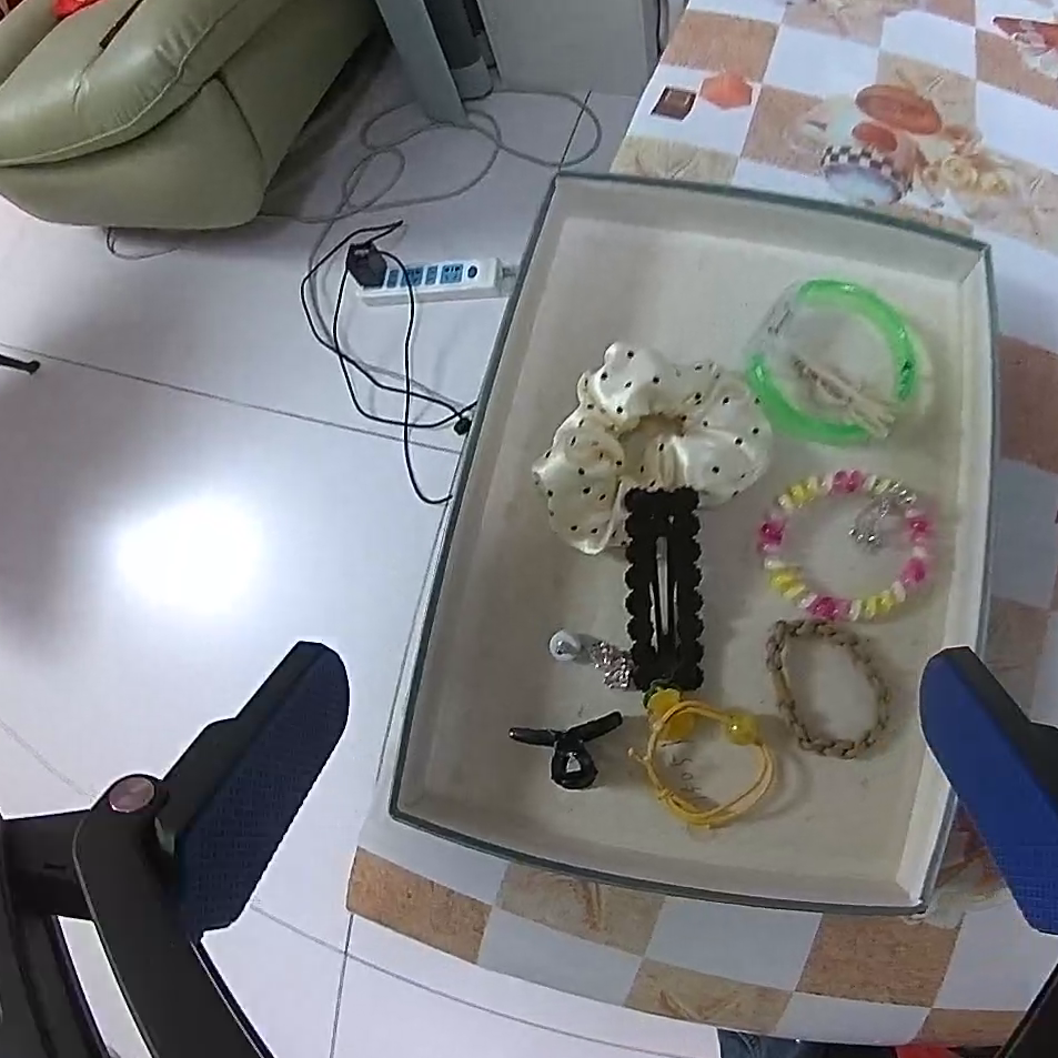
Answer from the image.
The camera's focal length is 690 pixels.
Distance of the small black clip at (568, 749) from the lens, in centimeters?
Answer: 24.3 centimeters.
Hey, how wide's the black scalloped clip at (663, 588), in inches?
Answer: 1.1 inches.
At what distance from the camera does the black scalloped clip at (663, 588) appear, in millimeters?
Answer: 261 millimeters.
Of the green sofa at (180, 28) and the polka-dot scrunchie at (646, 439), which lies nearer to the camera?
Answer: The polka-dot scrunchie.
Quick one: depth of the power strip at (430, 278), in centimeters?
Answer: 97.5 centimeters.
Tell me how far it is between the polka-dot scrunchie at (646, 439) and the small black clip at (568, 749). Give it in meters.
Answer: 0.127 meters.
